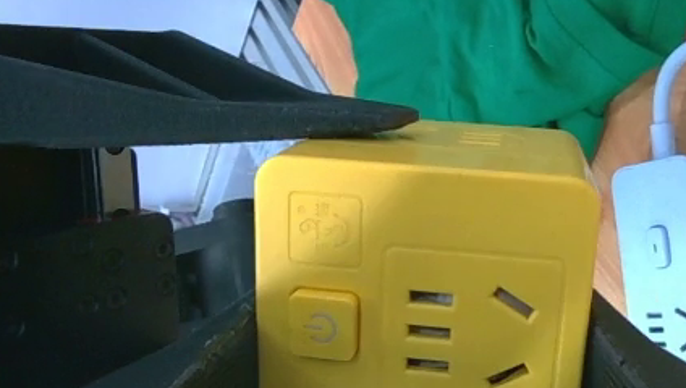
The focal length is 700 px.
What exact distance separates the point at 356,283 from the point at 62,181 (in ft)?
0.309

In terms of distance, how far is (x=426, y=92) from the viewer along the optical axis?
0.397 metres

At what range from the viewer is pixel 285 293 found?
122 mm

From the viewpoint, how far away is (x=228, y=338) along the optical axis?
0.116 metres

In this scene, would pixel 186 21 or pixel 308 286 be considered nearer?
pixel 308 286

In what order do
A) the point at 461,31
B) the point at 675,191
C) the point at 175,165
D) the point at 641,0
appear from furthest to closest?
1. the point at 175,165
2. the point at 461,31
3. the point at 641,0
4. the point at 675,191

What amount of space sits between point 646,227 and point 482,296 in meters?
0.208

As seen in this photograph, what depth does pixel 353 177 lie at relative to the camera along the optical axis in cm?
11.4

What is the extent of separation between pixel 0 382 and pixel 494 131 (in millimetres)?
121

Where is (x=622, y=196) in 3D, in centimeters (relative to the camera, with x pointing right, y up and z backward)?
(12.6, -0.1, -29.9)

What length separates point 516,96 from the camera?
34.1 centimetres

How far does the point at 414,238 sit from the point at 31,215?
10.2 cm

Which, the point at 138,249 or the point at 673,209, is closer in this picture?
the point at 138,249

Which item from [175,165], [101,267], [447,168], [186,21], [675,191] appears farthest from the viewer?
[175,165]

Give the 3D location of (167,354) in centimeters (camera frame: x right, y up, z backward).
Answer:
(-2.5, -2.4, -10.8)

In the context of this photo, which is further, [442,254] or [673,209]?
[673,209]

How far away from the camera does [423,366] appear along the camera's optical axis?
0.120 m

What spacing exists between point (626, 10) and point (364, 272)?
243 millimetres

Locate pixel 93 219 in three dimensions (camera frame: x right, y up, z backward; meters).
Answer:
(-0.060, -0.006, -0.183)

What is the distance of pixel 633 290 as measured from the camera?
0.967ft

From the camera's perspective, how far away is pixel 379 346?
120 mm

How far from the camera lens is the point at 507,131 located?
14.7 centimetres
